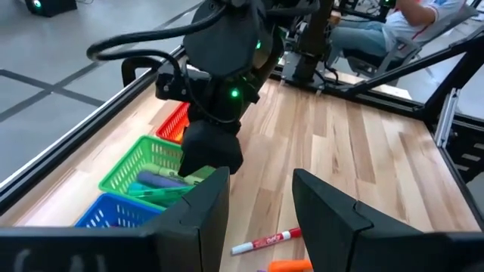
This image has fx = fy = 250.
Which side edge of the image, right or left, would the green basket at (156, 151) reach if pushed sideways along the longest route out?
right
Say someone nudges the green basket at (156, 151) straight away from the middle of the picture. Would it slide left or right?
left
